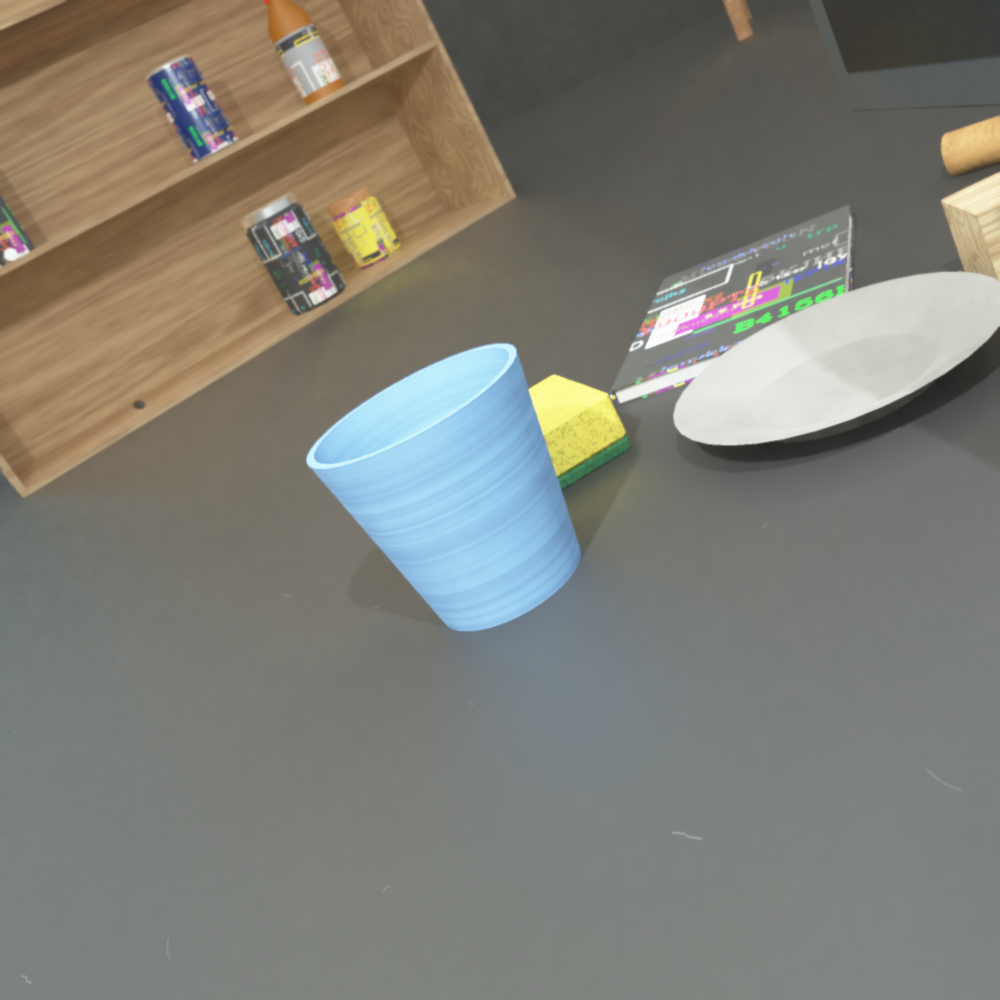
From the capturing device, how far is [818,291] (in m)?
0.545

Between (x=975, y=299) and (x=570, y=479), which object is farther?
(x=570, y=479)

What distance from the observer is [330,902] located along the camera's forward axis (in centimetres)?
31.4

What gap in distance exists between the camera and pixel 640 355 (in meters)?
0.593

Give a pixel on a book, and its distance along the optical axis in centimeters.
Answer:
(735, 302), 59.5 centimeters

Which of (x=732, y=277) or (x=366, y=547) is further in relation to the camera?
(x=732, y=277)

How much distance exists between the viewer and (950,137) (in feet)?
2.044

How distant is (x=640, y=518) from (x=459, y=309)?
616mm

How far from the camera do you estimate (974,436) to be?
36.9 centimetres

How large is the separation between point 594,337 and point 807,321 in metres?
0.222

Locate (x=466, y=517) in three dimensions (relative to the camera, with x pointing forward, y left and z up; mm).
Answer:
(390, 12, -6)

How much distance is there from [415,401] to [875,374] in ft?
0.627

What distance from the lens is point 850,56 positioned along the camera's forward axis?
292 mm

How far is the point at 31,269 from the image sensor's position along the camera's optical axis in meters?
1.465

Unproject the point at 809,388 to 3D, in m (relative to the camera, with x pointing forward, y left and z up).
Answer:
(0.460, -0.133, 0.048)

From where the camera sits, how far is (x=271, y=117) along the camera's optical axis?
159.8 cm

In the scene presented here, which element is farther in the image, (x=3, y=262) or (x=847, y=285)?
(x=3, y=262)

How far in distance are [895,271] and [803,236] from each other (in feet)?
0.353
